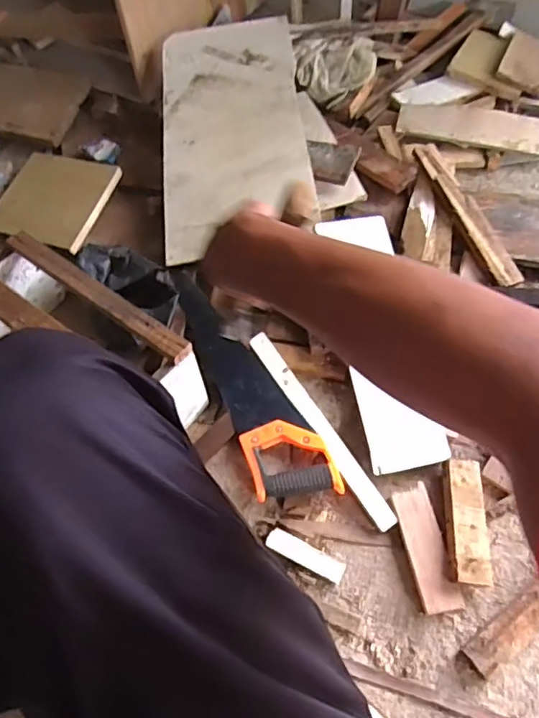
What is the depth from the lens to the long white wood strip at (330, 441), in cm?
84.0
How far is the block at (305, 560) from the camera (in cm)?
77.9
